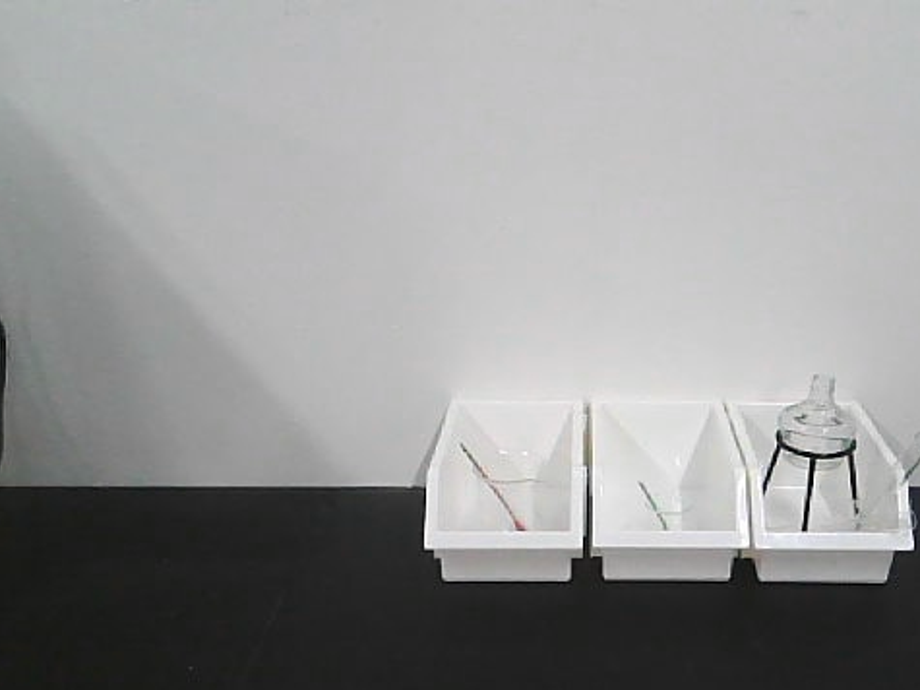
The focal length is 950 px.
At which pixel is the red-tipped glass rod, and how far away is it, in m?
(516, 520), 1.067 m
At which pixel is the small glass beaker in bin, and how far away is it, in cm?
(514, 468), 111.8 cm
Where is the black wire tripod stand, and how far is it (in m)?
(847, 452), 1.040 m
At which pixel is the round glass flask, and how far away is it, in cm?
(812, 440), 97.2 cm
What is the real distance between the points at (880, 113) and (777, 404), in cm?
32.5
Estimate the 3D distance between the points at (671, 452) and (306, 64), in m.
0.569
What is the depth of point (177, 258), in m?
1.045
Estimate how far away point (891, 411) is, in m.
1.115
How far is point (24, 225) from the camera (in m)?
1.018
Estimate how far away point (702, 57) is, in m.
0.957
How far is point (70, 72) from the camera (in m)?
0.958
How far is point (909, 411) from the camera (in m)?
1.118
